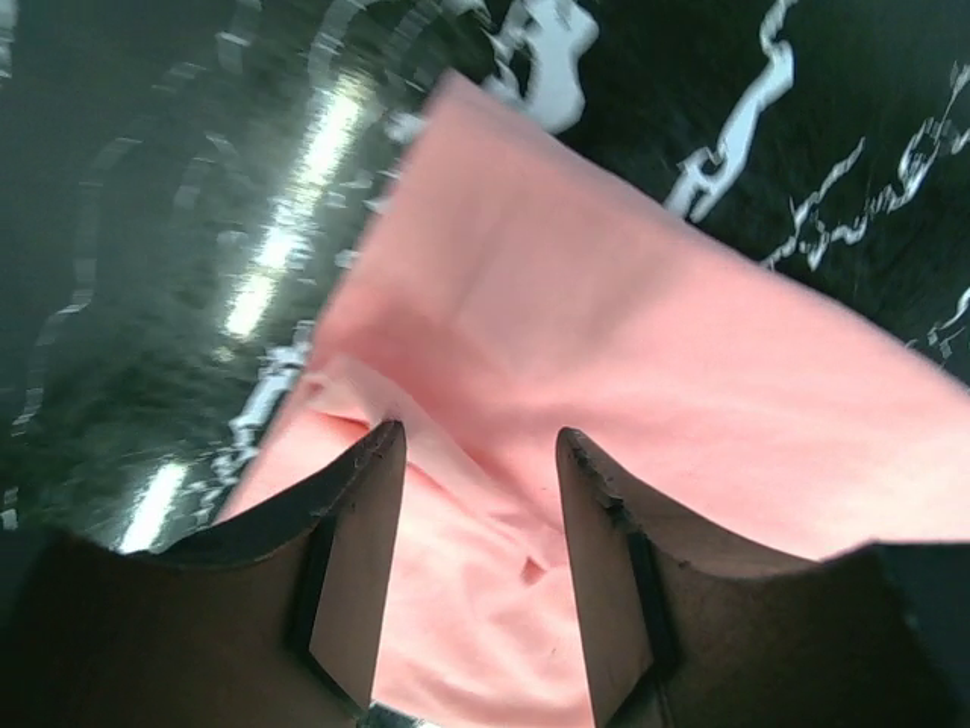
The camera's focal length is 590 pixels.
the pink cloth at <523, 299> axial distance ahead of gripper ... 42 millimeters
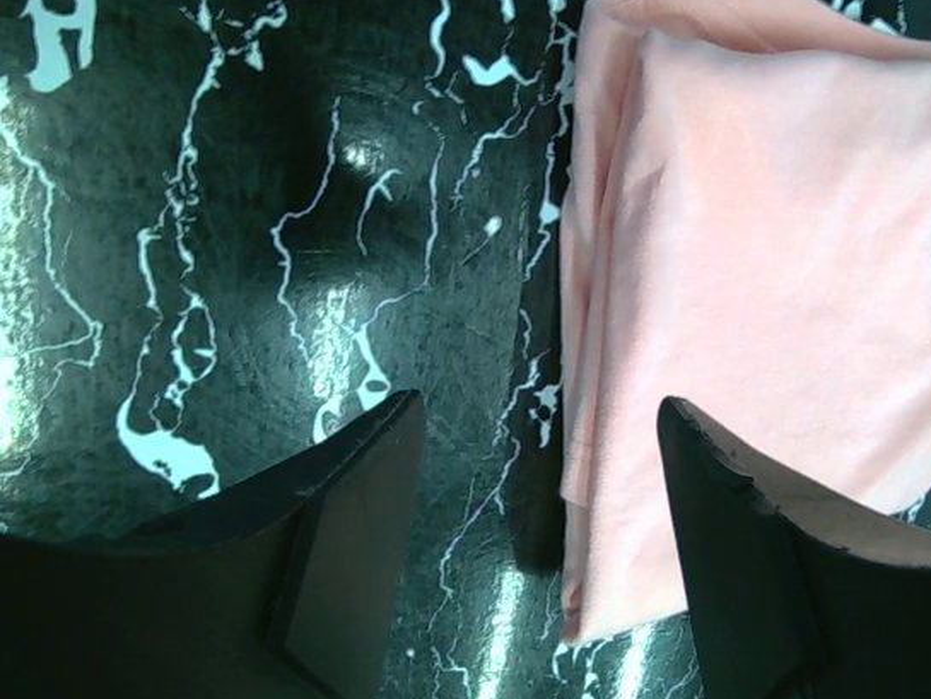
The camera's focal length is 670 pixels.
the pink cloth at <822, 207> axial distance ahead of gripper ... 103 millimeters
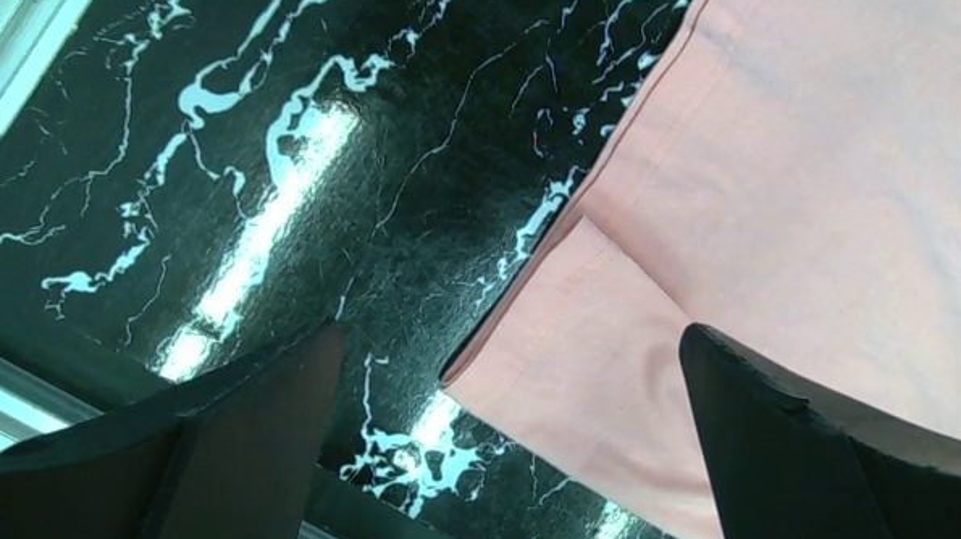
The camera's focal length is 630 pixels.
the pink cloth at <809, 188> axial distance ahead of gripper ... 159 millimeters
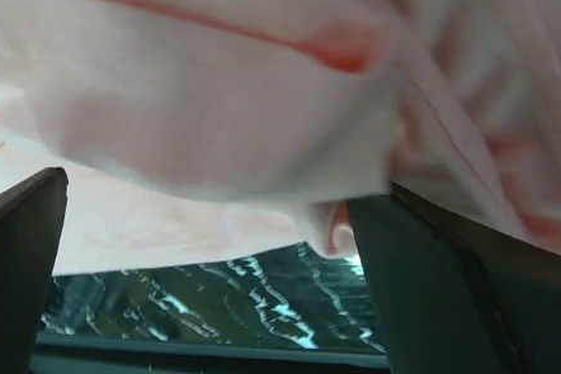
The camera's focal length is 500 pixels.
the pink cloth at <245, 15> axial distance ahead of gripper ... 8 millimeters
